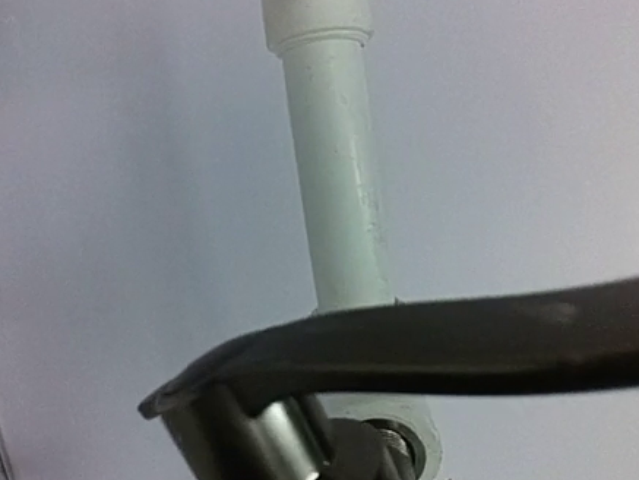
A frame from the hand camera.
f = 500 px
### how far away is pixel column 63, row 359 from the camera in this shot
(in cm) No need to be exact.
Around 48 cm.

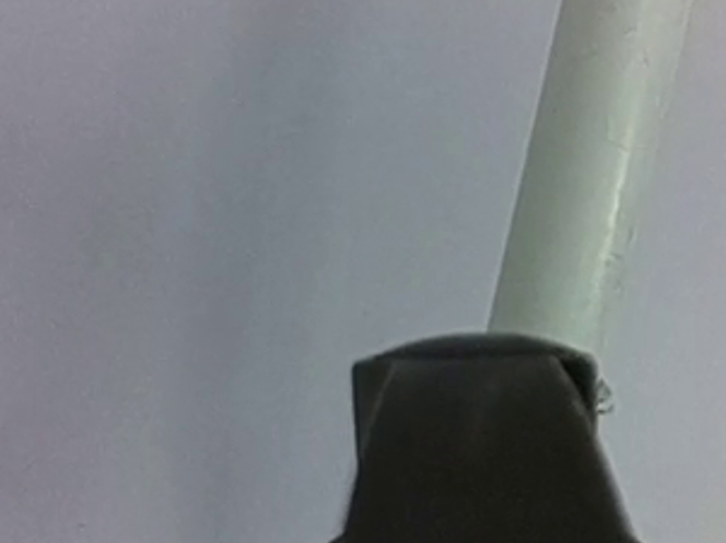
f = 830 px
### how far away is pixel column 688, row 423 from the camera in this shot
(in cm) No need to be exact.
Around 46 cm.

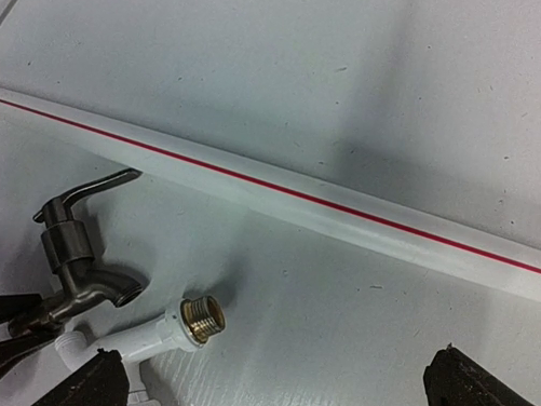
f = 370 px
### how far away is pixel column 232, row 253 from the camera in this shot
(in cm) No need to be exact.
Around 20 cm.

